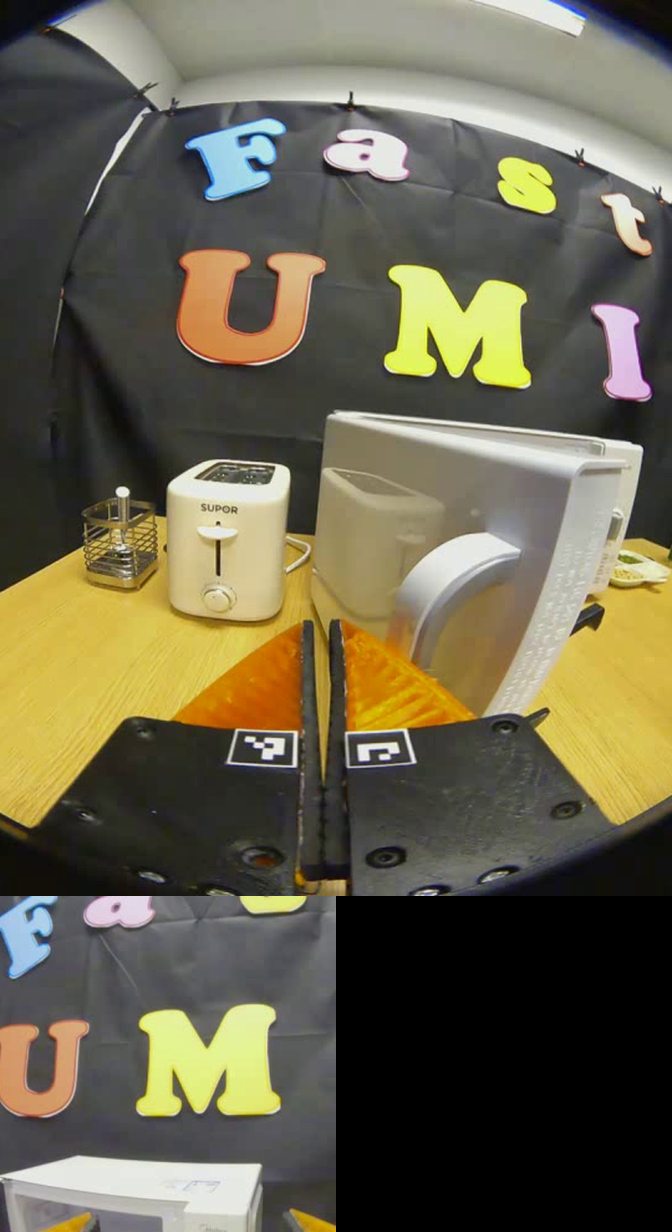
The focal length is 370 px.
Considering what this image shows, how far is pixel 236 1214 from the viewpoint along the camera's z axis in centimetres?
40.5

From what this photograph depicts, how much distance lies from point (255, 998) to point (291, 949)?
0.580 feet

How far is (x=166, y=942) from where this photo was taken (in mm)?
940

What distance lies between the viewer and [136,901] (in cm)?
98.2

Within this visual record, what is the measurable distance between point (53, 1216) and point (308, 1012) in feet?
2.49

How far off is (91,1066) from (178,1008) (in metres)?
0.29

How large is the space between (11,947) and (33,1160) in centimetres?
76.8

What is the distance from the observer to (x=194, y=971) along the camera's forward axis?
90.9 cm

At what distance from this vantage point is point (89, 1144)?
92.1 centimetres

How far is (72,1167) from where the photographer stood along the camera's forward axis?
27.24 inches

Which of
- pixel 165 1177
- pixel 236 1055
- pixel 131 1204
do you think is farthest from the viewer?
pixel 236 1055

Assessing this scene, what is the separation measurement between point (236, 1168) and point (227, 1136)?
0.17 m

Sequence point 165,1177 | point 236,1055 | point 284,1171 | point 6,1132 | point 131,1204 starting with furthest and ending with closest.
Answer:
point 6,1132
point 236,1055
point 284,1171
point 165,1177
point 131,1204

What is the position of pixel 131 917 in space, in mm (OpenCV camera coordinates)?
(-110, -492, 979)

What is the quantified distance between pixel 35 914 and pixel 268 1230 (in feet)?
4.08

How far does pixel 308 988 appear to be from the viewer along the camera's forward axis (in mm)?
805

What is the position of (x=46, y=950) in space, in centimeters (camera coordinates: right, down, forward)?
(-37.9, -40.2, 103.0)

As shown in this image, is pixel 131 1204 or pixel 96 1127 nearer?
pixel 131 1204

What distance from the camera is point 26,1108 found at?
97.6 centimetres

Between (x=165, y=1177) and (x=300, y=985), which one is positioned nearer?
(x=165, y=1177)

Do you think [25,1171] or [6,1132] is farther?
[6,1132]

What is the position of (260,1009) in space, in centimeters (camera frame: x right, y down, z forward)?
(22.0, -15.0, 83.9)

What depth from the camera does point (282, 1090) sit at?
0.79 meters
